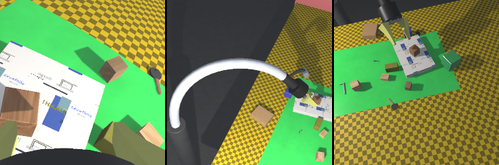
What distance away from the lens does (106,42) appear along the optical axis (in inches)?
14.52

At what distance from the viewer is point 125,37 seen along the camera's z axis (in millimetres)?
397

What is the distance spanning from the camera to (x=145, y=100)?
12.71 inches

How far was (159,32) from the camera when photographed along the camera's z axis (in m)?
0.461

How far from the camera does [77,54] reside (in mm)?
325

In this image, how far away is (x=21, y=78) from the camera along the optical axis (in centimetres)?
24.1

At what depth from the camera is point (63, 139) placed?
21.8 cm

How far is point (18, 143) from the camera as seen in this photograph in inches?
7.81
